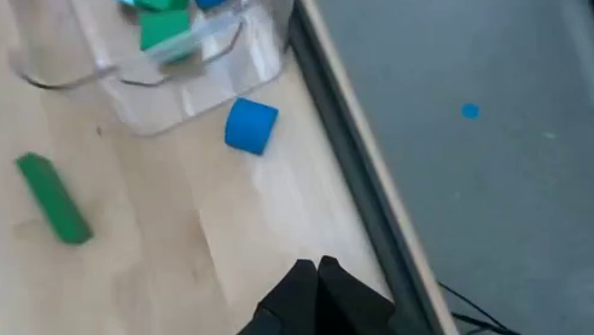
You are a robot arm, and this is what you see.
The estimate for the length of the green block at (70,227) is 8.0 cm.
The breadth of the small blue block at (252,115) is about 3.2 cm.
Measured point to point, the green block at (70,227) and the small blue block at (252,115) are 15.7 cm apart.
